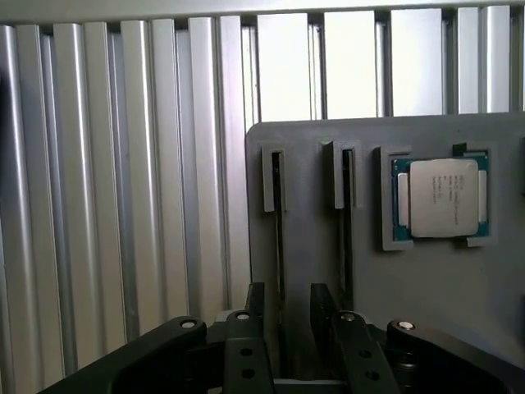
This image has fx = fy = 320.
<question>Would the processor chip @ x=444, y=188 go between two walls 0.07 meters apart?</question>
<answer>yep</answer>
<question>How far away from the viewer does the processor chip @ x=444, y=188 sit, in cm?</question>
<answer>17.3</answer>
